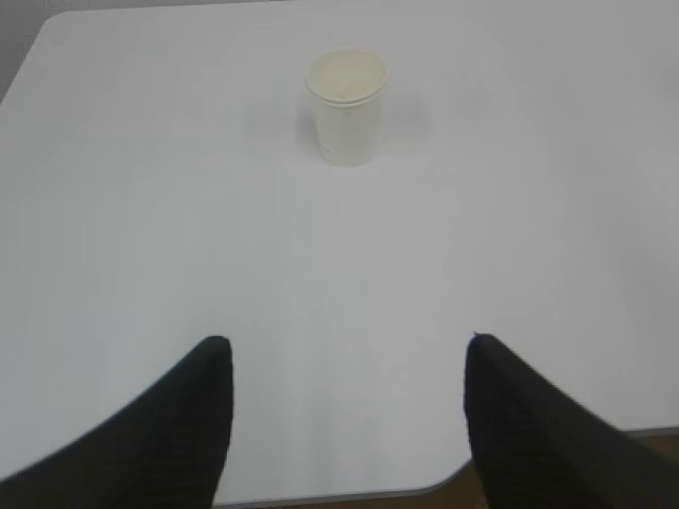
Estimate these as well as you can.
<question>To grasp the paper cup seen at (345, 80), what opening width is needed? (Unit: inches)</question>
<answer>Approximately 2.1in.</answer>
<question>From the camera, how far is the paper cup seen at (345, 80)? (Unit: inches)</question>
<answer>Approximately 17.8in.</answer>
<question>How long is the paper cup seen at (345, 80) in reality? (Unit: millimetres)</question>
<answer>Approximately 99mm.</answer>
